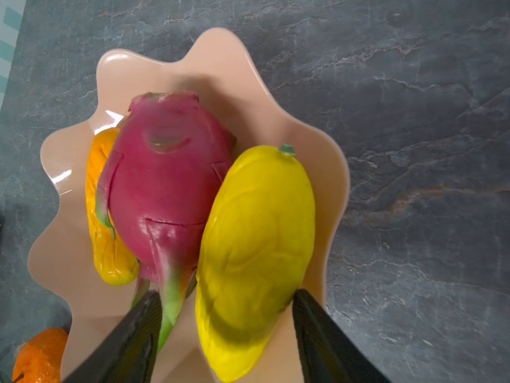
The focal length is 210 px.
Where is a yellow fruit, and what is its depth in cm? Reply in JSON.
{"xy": [257, 232], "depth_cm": 8.7}
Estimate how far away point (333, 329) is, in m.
0.069
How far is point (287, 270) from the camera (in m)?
0.087
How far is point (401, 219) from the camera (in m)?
0.141
